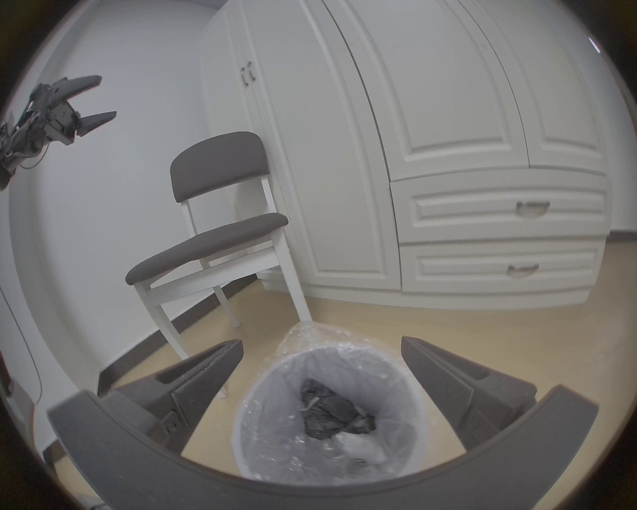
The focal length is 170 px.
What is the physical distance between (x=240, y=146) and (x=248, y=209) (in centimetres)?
30.5

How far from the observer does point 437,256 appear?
0.455 metres

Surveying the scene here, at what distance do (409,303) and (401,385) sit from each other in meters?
0.477

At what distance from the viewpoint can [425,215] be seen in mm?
423

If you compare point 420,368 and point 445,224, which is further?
point 445,224

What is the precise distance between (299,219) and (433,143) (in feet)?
1.679

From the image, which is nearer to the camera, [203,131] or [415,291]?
[415,291]

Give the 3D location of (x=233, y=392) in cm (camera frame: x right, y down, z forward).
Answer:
(-26.1, 42.1, 40.9)

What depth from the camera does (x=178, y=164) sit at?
1.627 ft

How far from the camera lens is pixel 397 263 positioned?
53.4cm

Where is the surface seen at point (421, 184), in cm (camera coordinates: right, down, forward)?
(27.2, -18.7, 39.6)

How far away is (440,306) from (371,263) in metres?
0.300

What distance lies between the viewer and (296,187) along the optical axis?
60.8 centimetres

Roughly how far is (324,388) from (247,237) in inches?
11.60

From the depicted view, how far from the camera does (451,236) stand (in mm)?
405

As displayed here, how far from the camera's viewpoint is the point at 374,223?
520mm

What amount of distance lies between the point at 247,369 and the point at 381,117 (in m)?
0.874

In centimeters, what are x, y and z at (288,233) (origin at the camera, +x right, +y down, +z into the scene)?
(-12.6, -9.3, 72.2)

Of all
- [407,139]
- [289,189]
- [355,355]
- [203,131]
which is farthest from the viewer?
[203,131]

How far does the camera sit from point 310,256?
71.6 centimetres

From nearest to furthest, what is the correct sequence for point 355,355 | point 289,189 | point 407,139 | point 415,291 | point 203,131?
1. point 355,355
2. point 407,139
3. point 415,291
4. point 289,189
5. point 203,131

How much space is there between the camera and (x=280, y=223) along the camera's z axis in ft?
1.014

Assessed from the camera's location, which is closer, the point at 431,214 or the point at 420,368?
the point at 420,368
